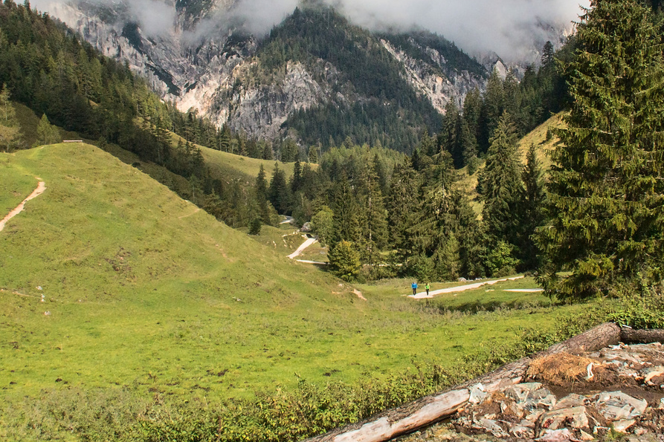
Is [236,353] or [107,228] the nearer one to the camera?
[236,353]

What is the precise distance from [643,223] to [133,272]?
98.0 feet

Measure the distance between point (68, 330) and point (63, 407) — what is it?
36.6 feet

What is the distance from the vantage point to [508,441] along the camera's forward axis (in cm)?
1145

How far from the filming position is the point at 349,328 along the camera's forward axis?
32.4m

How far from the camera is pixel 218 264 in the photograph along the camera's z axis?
146 feet

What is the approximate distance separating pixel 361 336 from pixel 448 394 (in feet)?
54.6

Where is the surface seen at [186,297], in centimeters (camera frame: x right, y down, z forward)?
(-913, 470, 3819)

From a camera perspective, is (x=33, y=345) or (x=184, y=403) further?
(x=33, y=345)

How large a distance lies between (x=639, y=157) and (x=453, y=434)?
20.2m

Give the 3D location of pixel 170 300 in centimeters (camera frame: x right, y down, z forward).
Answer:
(-984, 475, 3719)

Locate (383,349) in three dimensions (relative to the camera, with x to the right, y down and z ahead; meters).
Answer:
(2.19, 5.30, 25.16)

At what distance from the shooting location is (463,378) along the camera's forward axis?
1485 cm

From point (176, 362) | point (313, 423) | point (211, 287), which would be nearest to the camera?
point (313, 423)

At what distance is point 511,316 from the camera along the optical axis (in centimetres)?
3160

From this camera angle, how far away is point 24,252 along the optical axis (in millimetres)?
35867

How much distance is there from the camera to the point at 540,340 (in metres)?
17.3

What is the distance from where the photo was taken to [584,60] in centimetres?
2802

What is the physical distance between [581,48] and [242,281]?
2741 cm

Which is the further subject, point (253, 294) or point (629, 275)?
point (253, 294)

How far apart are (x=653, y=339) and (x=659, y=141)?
1505cm

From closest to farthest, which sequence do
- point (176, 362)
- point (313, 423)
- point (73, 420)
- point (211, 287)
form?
point (313, 423) < point (73, 420) < point (176, 362) < point (211, 287)

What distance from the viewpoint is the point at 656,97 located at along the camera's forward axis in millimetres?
27337
